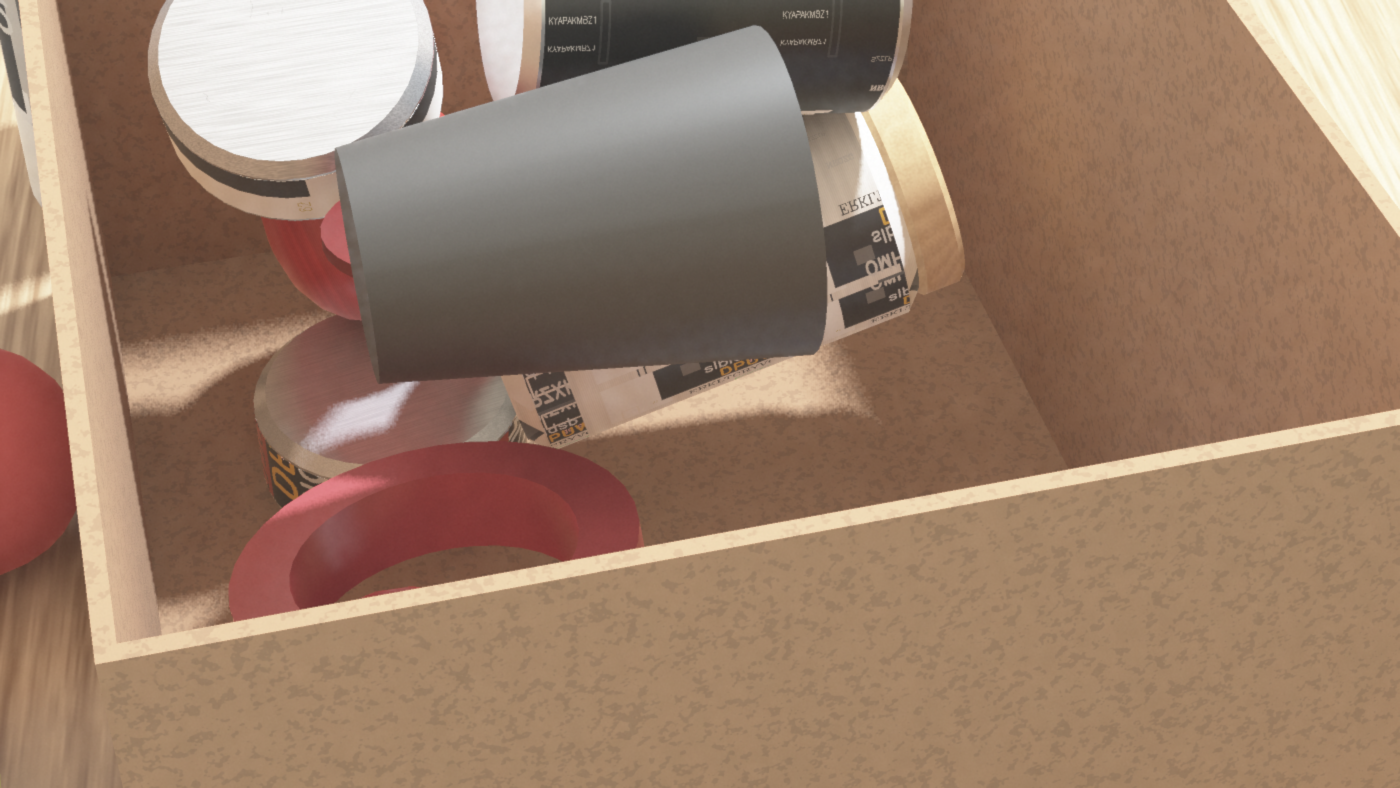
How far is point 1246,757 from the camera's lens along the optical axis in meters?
0.615

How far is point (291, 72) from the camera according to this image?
78.4cm

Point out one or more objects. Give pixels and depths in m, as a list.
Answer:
- can (287,91): 0.782 m

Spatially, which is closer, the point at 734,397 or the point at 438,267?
the point at 438,267

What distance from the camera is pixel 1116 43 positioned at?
753mm

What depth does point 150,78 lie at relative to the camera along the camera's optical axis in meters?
0.788

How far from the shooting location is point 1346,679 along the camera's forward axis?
60.5 centimetres

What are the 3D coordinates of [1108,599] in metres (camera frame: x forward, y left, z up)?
(0.566, -0.087, -0.044)

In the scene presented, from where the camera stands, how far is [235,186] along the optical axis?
2.577 feet

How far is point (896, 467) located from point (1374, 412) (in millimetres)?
252

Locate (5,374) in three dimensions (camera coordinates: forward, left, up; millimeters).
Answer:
(803, 209, 6)

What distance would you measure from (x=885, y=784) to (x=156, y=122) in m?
0.423

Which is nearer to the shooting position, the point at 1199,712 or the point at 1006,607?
the point at 1006,607

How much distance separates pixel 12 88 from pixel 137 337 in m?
0.107

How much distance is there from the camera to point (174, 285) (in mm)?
932

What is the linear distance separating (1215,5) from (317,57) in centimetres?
26.6

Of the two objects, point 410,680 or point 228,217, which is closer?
point 410,680

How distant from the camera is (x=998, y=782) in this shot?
59.8 cm
